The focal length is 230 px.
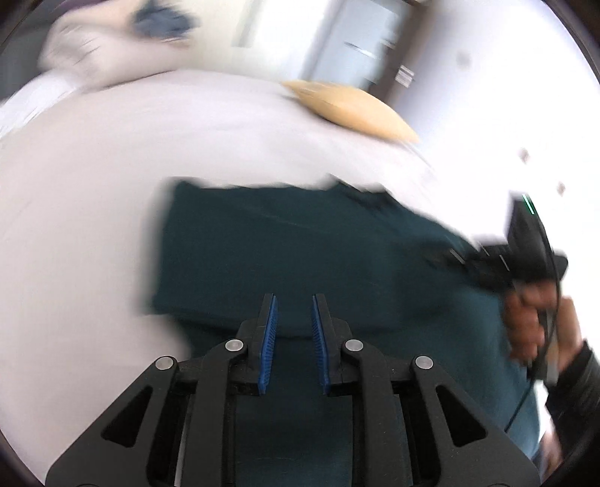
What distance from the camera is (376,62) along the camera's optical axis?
304.8cm

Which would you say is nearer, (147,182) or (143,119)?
(147,182)

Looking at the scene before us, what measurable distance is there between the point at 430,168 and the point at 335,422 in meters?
0.895

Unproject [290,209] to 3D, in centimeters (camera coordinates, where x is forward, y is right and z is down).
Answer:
(28.2, -0.5, -4.0)

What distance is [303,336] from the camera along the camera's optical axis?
6.80 inches

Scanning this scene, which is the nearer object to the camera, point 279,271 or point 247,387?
point 247,387

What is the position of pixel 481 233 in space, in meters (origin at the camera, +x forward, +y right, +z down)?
(0.506, 0.535, -0.024)

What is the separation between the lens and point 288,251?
231 millimetres

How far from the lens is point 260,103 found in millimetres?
634

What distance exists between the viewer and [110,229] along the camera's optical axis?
0.177 m

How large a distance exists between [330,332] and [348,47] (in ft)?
14.467

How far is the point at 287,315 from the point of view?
0.597ft

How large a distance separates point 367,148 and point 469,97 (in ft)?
5.537

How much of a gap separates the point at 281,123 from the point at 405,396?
59.9cm

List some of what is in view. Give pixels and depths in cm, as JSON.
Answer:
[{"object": "white bed sheet", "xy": [112, 157], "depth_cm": 25.1}, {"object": "dark teal knit garment", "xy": [284, 247], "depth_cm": 23.3}, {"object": "yellow-tan pillow", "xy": [353, 105], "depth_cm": 59.7}]

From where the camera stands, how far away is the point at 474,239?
45.2 cm

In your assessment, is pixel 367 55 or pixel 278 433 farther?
pixel 367 55

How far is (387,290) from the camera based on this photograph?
0.756 feet
